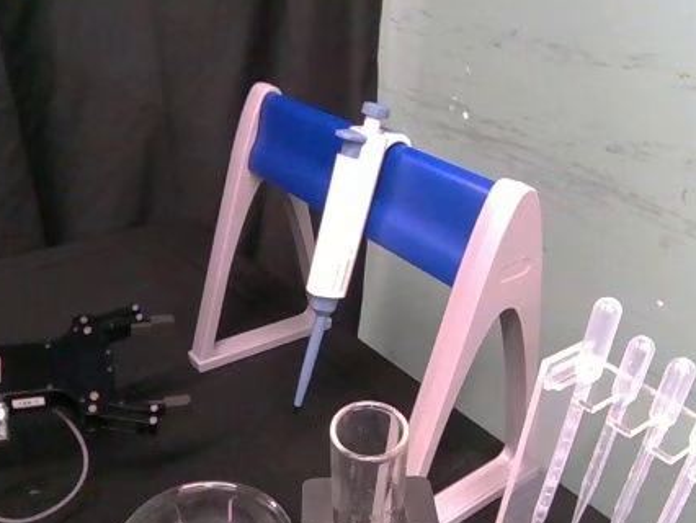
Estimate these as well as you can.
Prompt: Tell me the distance from the viewpoint to the black curtain seen at (x=41, y=71).
Response: Roughly 774 mm from the viewpoint.

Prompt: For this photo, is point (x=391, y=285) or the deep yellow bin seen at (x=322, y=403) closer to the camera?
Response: I can't spot any deep yellow bin.

